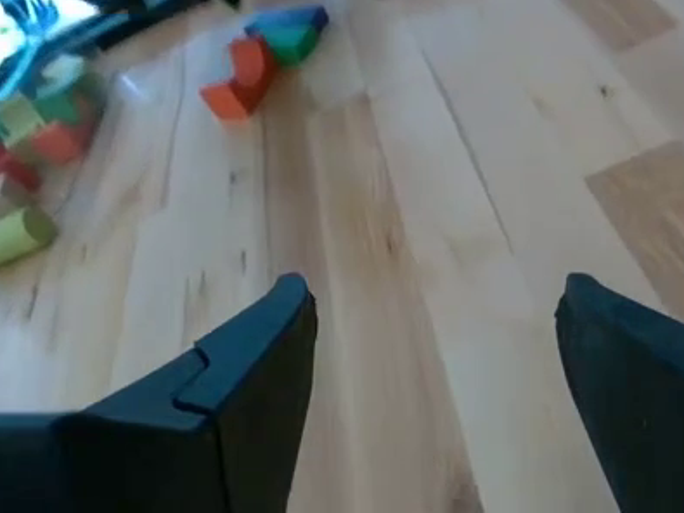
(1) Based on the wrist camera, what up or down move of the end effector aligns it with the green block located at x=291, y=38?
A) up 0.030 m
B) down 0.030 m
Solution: A)
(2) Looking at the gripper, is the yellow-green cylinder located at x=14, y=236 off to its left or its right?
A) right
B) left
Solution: B)
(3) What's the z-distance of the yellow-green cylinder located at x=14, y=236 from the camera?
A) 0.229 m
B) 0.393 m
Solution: B)
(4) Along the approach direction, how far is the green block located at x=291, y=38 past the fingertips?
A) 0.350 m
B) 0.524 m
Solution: A)
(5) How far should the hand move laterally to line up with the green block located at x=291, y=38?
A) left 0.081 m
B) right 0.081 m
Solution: A)
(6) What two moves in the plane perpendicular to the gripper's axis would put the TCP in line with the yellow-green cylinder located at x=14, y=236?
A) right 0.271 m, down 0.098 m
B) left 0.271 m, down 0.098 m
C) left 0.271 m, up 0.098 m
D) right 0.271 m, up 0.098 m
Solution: B)
